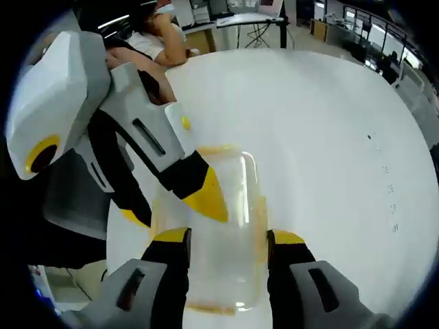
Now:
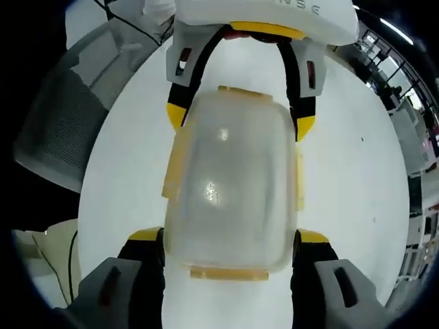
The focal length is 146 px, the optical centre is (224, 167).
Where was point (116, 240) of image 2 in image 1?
hidden
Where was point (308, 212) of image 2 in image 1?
hidden
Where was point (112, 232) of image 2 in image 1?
hidden
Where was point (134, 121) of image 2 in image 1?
hidden
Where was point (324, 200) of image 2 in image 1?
[325, 229]
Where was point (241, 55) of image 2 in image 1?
[221, 88]
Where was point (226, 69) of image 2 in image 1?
[207, 111]
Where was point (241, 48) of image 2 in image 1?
[221, 79]
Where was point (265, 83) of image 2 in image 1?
[247, 115]
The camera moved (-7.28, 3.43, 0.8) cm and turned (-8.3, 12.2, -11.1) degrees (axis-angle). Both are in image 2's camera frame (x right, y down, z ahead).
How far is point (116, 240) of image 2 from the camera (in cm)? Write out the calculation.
Same point in image 1: hidden, so can't triangulate
Depth by eye ≈ 14.6 cm
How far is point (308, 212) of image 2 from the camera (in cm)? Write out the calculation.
Same point in image 1: hidden, so can't triangulate
Depth by eye ≈ 18.4 cm
